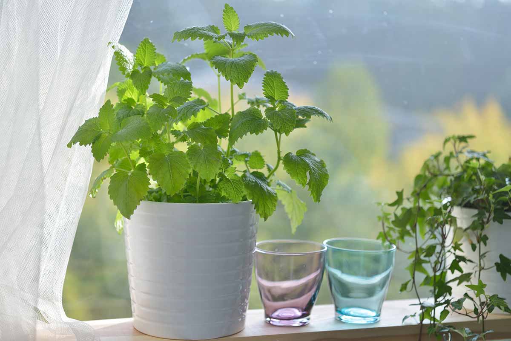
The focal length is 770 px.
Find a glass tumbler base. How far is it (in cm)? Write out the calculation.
Location: (357, 315)
Endpoints: (335, 314), (379, 317)
Size in pixels = sqrt((379 - 335)**2 + (317 - 314)**2) = 44 px
Physical size ~ 4.9 cm
Distance from the camera = focal length * physical size / size in pixels = 770 * 4.9 / 44 = 85.8 cm
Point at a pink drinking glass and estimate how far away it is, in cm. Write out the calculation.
Location: (288, 279)
Endpoints: (285, 325), (291, 241)
Size in pixels = sqrt((291 - 285)**2 + (325 - 241)**2) = 84 px
Physical size ~ 9.1 cm
Distance from the camera = focal length * physical size / size in pixels = 770 * 9.1 / 84 = 83.4 cm
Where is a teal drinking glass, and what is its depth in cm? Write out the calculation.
Location: (358, 277)
Endpoints: (358, 238), (358, 322)
Size in pixels = 322 - 238 = 84 px
Physical size ~ 9.2 cm
Distance from the camera = focal length * physical size / size in pixels = 770 * 9.2 / 84 = 84.3 cm
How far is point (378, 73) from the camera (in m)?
0.993
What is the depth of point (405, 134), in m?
1.013
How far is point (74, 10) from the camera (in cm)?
75.3
